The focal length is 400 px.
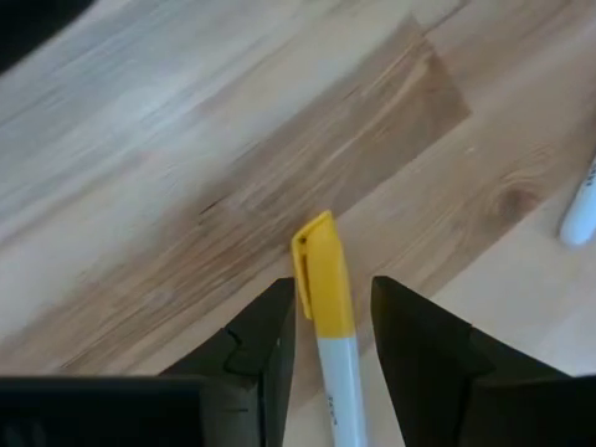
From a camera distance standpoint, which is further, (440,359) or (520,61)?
(520,61)

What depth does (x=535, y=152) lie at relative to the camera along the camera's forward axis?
149 millimetres

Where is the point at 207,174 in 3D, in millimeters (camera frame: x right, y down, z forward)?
(-28, -15, 123)

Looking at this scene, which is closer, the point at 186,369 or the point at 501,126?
the point at 186,369

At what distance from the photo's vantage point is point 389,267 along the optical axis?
5.43 inches

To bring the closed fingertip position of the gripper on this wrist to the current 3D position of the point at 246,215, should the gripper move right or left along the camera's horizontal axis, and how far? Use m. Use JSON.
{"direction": "left", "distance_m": 0.027}

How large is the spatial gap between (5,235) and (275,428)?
9.3 cm

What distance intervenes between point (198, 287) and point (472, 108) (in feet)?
0.37

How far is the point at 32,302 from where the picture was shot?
0.11 m

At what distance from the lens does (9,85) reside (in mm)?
111

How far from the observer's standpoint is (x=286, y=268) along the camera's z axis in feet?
0.43

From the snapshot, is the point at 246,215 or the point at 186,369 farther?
the point at 246,215

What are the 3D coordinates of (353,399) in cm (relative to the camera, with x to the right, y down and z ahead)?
(1.8, 5.6, 12.7)

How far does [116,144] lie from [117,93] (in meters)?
0.01

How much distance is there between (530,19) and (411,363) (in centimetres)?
13.8

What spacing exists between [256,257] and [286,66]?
2.41 inches

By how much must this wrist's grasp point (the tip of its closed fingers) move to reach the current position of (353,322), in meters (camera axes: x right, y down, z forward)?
(0.007, 0.011, 0.018)

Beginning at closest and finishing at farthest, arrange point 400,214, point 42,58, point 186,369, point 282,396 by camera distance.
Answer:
point 186,369, point 282,396, point 42,58, point 400,214

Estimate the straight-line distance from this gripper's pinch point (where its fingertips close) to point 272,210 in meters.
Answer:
0.04

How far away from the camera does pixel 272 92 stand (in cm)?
12.7

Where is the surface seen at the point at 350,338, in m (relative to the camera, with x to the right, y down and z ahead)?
(0.016, 0.036, 0.125)

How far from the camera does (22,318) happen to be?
0.373 ft

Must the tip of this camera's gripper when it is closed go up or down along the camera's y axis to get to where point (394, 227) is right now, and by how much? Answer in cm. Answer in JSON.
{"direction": "up", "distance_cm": 1.9}

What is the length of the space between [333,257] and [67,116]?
87 mm

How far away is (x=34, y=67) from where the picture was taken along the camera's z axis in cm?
11.2

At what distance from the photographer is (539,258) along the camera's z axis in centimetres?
15.1

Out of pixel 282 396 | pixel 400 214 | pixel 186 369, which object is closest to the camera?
pixel 186 369
